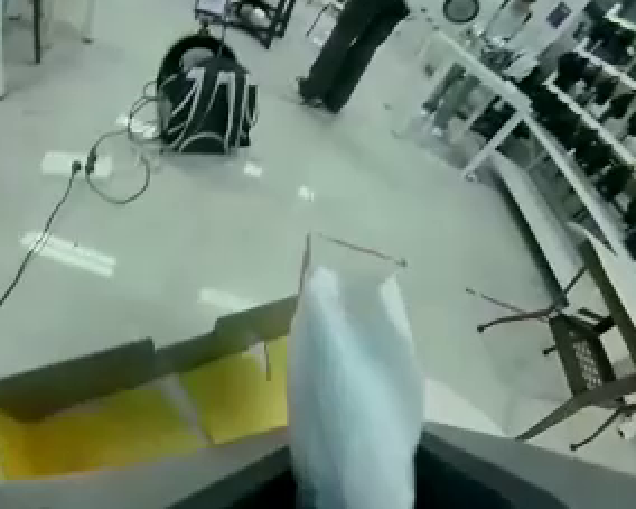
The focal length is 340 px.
Question: What's farther from the viewpoint: the spot at [245, 220] or the spot at [563, 95]?
Answer: spot at [563, 95]

Question: I'm trying to figure out if the spot at [428, 140] or the spot at [493, 393] is closer to the camera. Which?
Answer: spot at [493, 393]

Question: Compute the depth of the spot at [498, 355] in camera coordinates. Measure in centimetres.
Answer: 137

